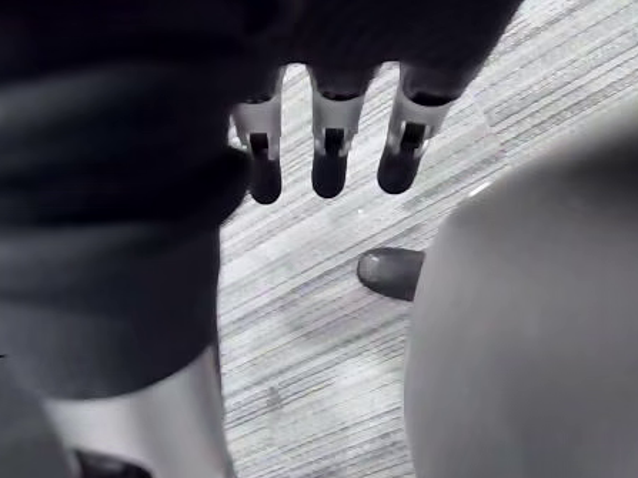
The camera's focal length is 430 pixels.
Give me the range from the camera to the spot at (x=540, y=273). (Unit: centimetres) 13.8 centimetres
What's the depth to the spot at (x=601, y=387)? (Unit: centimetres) 11.1 centimetres
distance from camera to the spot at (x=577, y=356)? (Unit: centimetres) 11.7 centimetres
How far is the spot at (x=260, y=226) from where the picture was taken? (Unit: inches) 24.8 inches
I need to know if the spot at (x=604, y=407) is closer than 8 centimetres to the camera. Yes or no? No
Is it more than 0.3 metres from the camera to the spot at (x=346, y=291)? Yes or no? Yes
